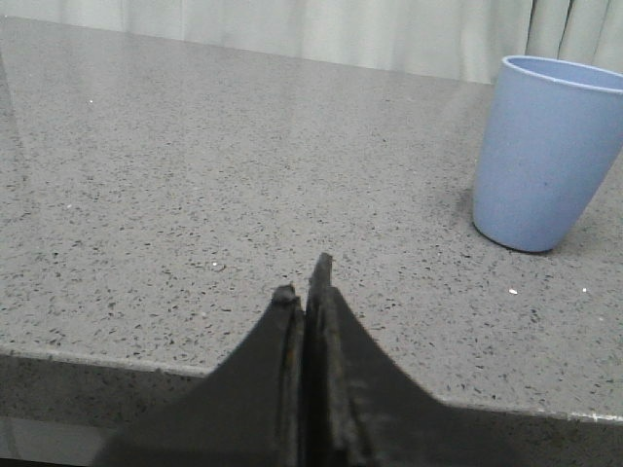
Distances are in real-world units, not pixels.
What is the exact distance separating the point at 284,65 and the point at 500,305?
53.2cm

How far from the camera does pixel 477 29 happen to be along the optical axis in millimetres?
727

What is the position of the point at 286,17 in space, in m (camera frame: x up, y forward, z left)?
(0.294, 0.723, 0.039)

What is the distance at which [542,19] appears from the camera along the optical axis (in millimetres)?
708

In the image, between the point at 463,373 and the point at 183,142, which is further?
the point at 183,142

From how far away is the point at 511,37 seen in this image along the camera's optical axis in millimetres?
724

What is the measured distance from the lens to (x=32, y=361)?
0.183 metres

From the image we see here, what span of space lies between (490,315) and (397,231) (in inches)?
3.26

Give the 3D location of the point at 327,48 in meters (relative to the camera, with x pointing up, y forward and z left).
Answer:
(0.255, 0.745, -0.024)

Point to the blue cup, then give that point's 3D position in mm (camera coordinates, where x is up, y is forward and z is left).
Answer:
[547, 150], at (33, 259, -126)

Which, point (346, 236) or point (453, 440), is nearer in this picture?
point (453, 440)

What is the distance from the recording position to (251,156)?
38.0cm

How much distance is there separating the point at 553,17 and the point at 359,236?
0.607 metres

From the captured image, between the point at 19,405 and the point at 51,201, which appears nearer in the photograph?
the point at 19,405

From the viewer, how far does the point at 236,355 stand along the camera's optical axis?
0.272 feet

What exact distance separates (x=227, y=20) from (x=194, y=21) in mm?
51

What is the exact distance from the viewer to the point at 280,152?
1.302 feet

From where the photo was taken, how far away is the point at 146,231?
0.266 metres
